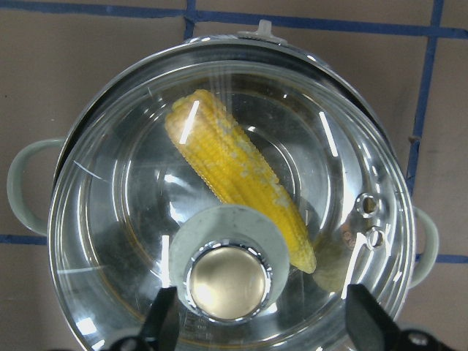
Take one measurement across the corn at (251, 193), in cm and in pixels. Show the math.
Actual span ≈ 17.7 cm
Opposite edges: (179, 99), (312, 271)
Span in pixels = √((312 - 179)² + (271 - 99)²) = 217 px
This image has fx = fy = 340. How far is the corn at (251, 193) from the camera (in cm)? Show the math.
Depth = focal length · actual span / span in pixels = 340 · 17.7 / 217 = 27.7 cm
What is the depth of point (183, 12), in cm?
32.7
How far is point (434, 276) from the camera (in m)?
0.383
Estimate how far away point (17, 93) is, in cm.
33.9
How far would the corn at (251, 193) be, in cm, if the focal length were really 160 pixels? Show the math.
Depth = focal length · actual span / span in pixels = 160 · 17.7 / 217 = 13.1 cm
